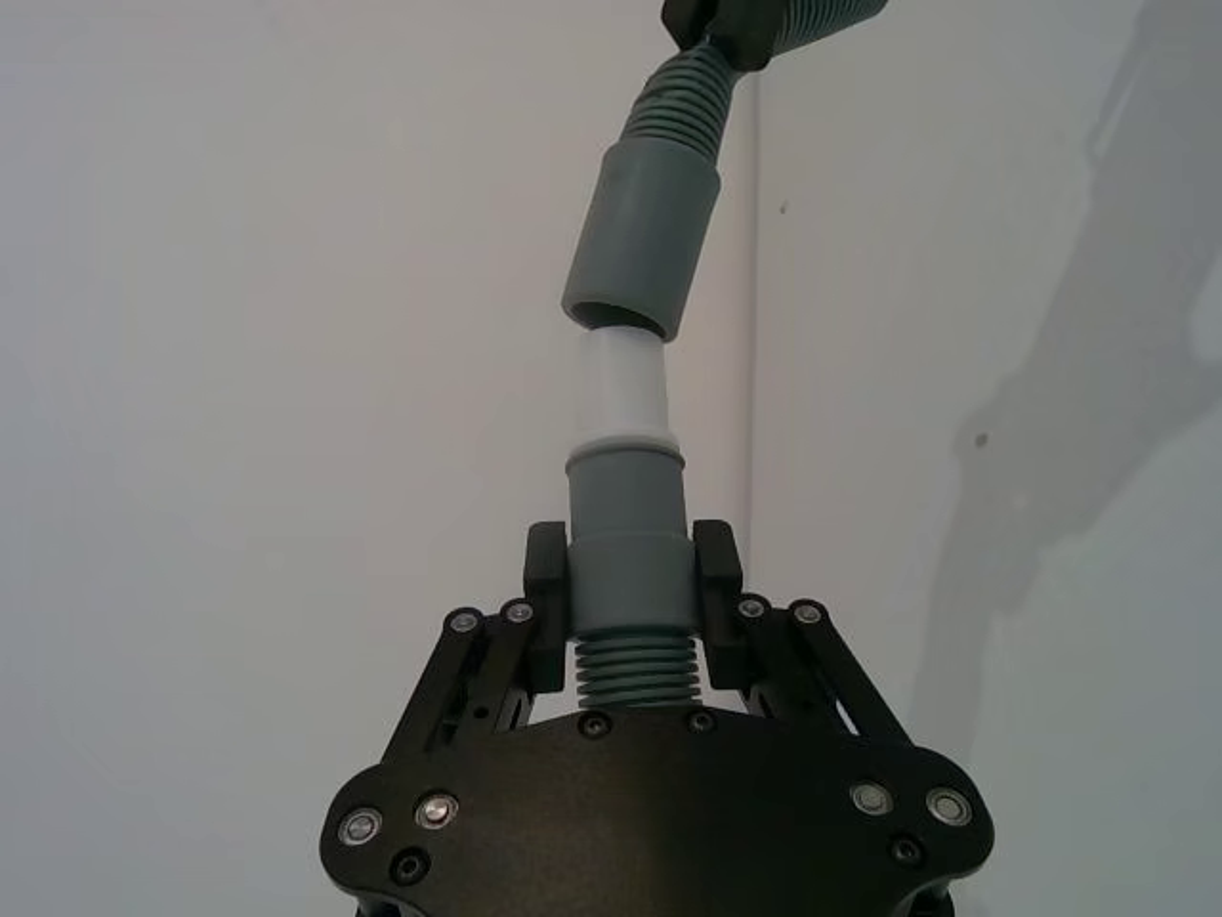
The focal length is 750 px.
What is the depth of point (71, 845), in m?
0.39
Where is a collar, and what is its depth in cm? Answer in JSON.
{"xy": [644, 237], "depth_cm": 16.7}
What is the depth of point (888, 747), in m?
0.11
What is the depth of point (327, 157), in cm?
49.6
